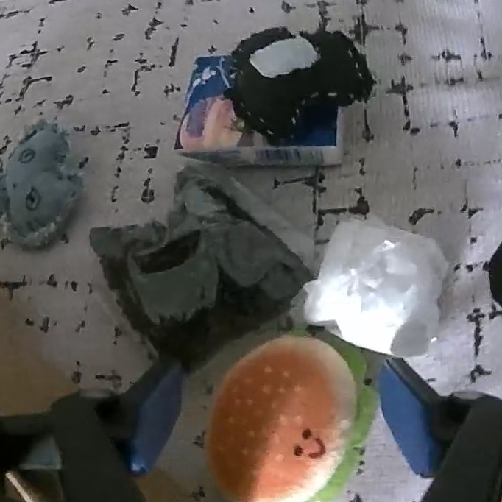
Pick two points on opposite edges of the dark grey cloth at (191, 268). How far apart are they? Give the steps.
Actual size: about 6.1 cm
Opposite edges: (123, 313), (259, 224)
Size in the image = sqrt((259 - 123)^2 + (313 - 224)^2) = 163 px
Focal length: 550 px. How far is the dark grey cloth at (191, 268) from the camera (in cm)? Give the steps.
Distance = focal length * actual size / size in the image = 550 * 6.1 / 163 = 20.6 cm
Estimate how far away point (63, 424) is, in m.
0.087
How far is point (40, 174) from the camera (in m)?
0.241
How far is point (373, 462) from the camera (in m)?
0.169
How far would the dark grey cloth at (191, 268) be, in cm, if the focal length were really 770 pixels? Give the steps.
Distance = focal length * actual size / size in the image = 770 * 6.1 / 163 = 28.8 cm
